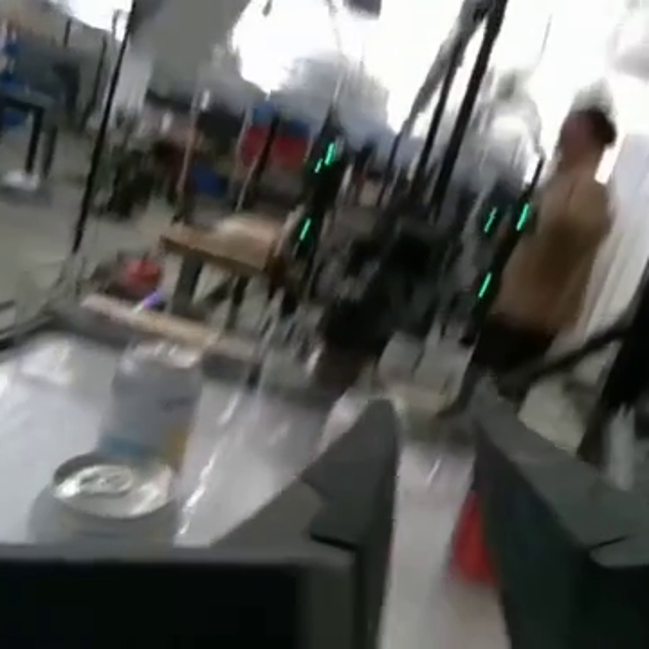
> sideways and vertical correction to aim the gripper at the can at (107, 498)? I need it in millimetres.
138 mm to the left, 107 mm down
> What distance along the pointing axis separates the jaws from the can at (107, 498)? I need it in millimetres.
125 mm
